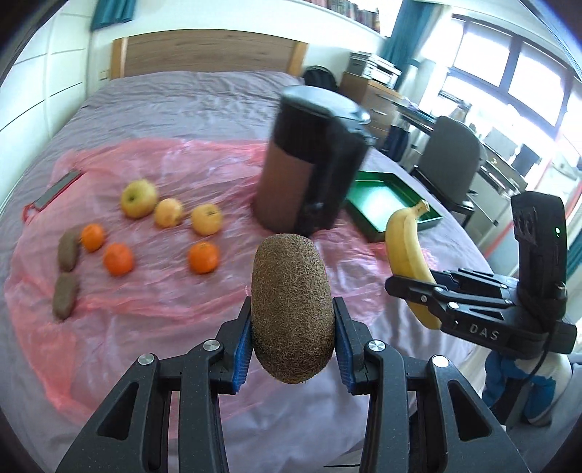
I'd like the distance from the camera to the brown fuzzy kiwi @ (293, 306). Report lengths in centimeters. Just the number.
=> 9.2
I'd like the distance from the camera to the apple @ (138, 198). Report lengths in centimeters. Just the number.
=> 30.3
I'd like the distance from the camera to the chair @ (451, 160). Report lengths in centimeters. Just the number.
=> 97.8
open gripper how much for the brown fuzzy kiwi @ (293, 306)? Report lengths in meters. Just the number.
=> 0.037
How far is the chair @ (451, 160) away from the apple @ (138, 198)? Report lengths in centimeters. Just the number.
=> 141.8
